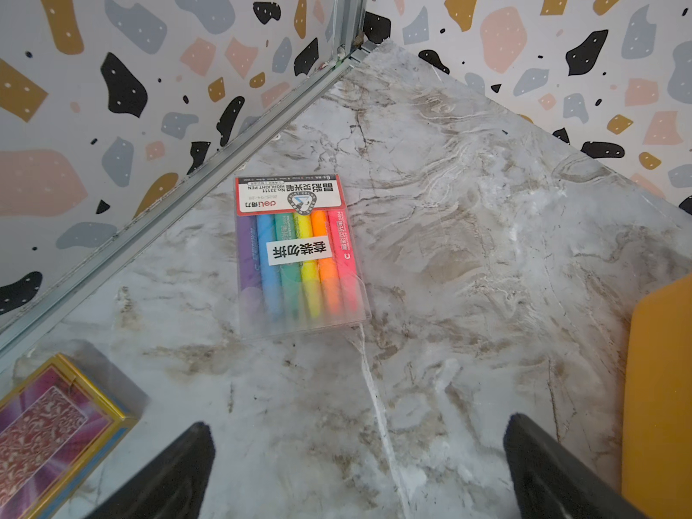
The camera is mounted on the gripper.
In reality, the rainbow-striped highlighter packet at column 302, row 285 is 9.2 centimeters wide.
Measured along its longest side, the rainbow-striped highlighter packet at column 302, row 285 is about 12.9 centimeters.
